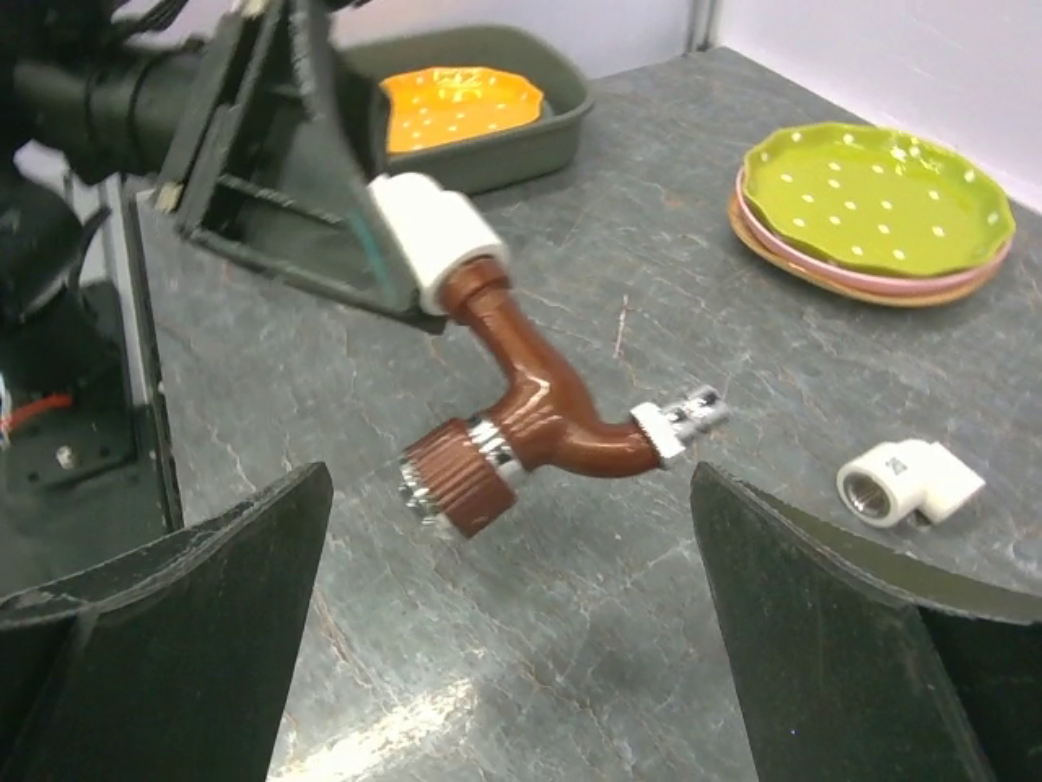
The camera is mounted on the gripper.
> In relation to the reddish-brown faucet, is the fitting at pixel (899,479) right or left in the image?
Right.
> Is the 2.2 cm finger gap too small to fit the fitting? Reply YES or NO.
YES.
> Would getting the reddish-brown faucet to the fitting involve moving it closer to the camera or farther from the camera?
Farther.
